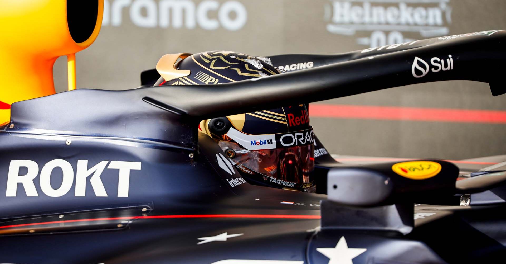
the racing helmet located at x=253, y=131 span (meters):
0.36
